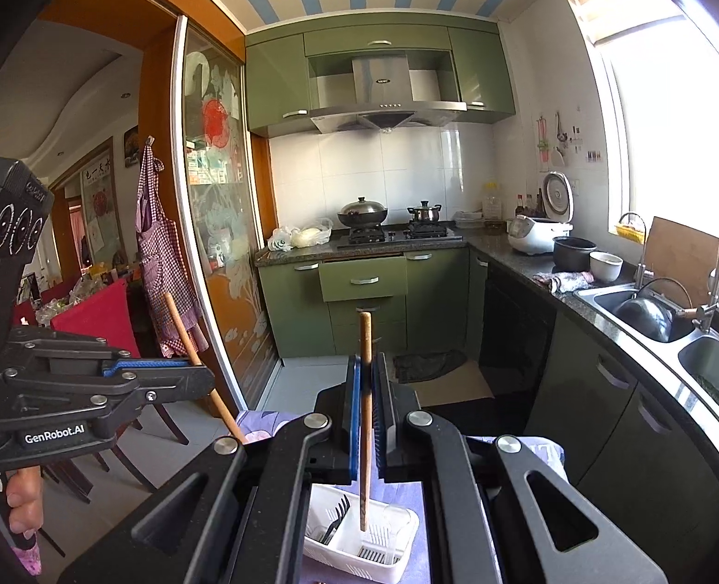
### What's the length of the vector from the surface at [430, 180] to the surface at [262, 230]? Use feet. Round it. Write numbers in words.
four feet

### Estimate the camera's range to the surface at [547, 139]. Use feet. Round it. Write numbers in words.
four feet

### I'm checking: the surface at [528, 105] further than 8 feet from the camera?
no

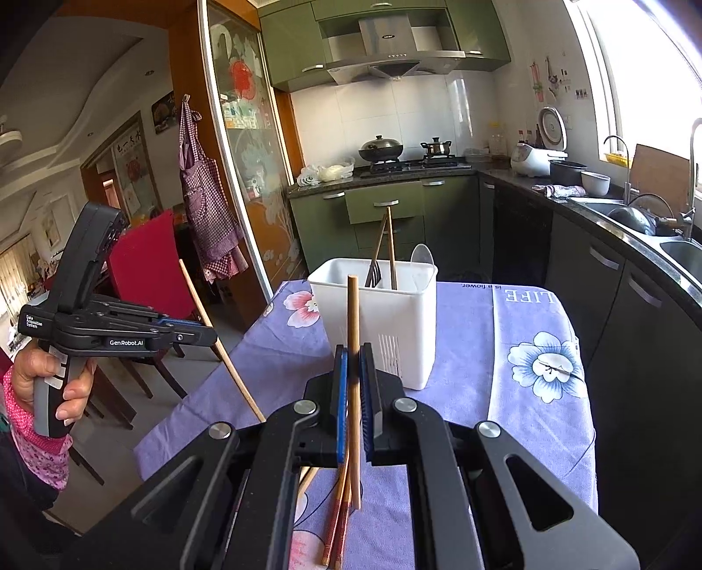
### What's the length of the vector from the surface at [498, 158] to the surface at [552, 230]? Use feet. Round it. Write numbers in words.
five feet

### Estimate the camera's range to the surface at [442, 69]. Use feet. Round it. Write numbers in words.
five feet

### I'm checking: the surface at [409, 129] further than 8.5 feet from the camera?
no

